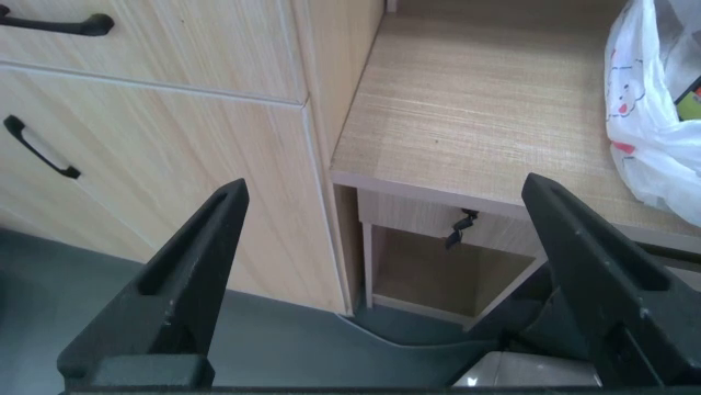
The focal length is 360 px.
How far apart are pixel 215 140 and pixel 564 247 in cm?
36.2

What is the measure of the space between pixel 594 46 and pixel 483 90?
7.58 inches

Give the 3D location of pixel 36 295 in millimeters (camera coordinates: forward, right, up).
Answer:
(1093, -942, -274)

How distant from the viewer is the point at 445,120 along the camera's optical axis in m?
0.445

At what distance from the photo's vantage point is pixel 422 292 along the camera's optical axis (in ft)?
2.995

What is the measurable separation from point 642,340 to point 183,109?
1.250ft

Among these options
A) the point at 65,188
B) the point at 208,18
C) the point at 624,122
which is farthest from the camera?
the point at 65,188

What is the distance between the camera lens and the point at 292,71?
0.287 metres

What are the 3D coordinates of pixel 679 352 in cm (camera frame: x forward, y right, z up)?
(6.8, 6.3, -2.8)

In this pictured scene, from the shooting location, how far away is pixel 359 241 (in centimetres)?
71.9

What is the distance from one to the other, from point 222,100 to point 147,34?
0.249ft

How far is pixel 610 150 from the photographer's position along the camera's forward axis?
0.410m

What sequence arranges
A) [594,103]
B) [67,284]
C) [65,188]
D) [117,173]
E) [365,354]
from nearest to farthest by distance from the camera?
[594,103] → [117,173] → [65,188] → [365,354] → [67,284]

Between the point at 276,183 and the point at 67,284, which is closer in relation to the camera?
the point at 276,183

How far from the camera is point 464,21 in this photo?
0.549 meters

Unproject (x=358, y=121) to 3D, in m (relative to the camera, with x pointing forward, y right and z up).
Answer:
(0.448, 0.014, 0.104)

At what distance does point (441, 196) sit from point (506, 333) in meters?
0.736

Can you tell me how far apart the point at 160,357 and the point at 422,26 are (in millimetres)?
582

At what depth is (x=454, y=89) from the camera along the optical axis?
0.472m

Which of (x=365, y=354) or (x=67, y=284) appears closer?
(x=365, y=354)

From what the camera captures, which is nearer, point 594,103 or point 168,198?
point 594,103

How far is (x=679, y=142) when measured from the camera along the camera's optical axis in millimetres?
290

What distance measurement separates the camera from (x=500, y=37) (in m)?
0.525
